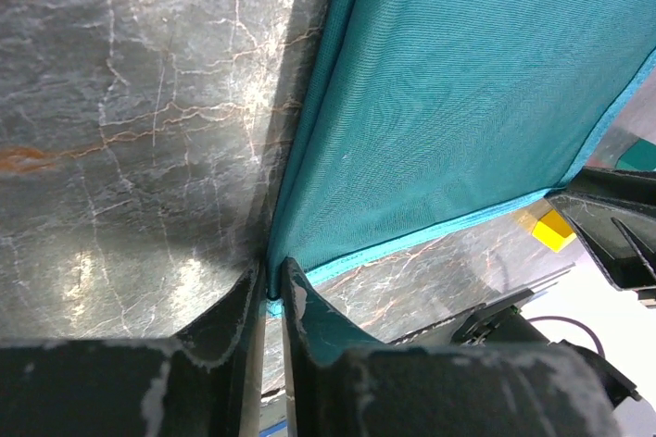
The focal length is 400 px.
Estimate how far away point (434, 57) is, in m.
0.13
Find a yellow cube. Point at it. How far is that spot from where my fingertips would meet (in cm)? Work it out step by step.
Where the fingertips would meet: pixel (271, 266), depth ≈ 14.9 cm
Yellow cube: pixel (552, 230), depth ≈ 33.7 cm
Forward = object depth − fingertip depth = 33.7 − 14.9 = 18.8 cm
Right of the fingertips ≈ 23.6 cm
Down from the fingertips ≈ -0.6 cm
Total distance = √(forward² + right² + down²) = √(18.8² + 23.6² + (-0.6)²) = 30.2 cm
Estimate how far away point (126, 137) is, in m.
0.09
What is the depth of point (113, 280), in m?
0.12
